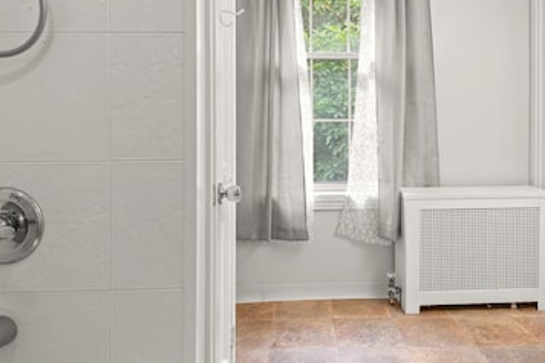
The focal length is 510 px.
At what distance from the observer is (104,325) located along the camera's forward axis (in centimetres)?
117

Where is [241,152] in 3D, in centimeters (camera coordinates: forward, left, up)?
(316, 19, 19)

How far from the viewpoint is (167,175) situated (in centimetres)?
114

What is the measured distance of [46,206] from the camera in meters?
1.15

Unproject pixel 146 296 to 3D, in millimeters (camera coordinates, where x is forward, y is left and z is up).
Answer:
(1165, 276, -250)

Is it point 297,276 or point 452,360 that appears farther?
point 297,276

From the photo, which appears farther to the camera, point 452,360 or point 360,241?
point 360,241

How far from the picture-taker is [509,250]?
303 centimetres

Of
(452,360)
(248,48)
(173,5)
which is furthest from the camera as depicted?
(248,48)

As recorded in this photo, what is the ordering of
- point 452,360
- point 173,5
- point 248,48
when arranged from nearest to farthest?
point 173,5 < point 452,360 < point 248,48

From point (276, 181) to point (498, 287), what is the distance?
1493 millimetres

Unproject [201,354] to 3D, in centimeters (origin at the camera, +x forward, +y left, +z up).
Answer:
(125, 17, -41)

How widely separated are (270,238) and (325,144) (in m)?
0.73

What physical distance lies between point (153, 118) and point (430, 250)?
2.32m

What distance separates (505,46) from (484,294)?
63.3 inches

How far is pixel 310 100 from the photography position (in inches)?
127

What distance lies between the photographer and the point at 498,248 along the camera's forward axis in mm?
3023

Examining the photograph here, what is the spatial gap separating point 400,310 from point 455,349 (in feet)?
1.98

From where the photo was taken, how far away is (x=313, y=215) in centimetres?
332

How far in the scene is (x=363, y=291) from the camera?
11.0 ft

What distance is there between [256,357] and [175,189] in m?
1.60

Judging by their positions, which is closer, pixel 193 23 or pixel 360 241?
pixel 193 23

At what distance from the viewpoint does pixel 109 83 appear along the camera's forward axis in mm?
1123
